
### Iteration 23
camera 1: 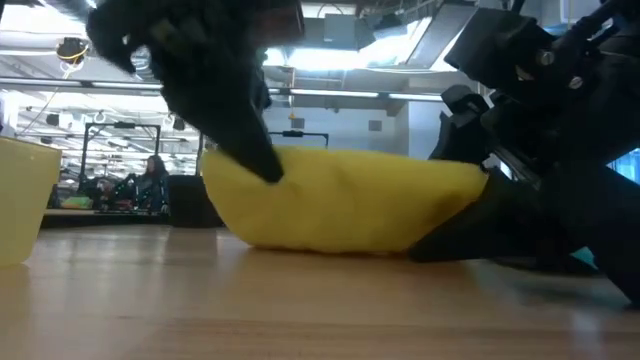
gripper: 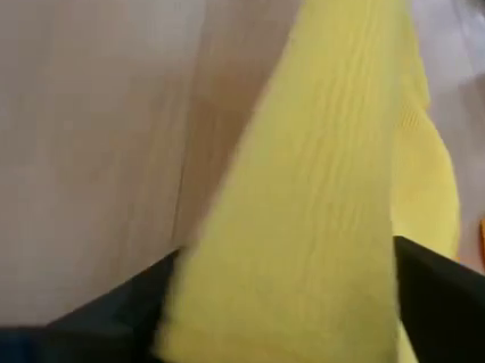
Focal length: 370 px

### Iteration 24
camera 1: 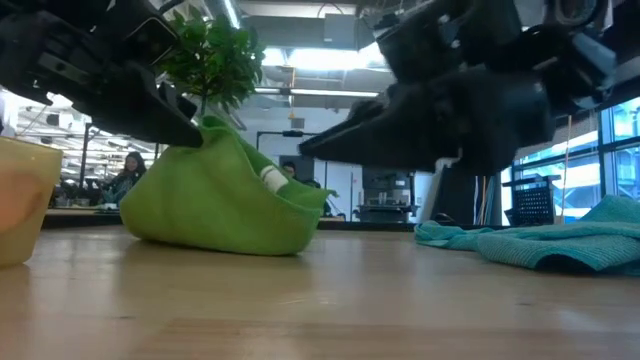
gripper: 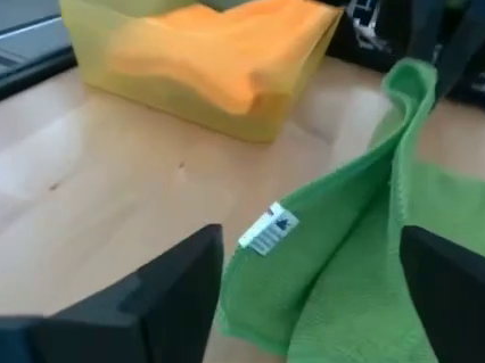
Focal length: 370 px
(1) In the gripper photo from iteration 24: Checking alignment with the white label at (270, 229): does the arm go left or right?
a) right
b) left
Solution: b
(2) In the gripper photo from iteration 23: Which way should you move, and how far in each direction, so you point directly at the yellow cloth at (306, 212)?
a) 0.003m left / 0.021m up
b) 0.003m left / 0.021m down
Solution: a
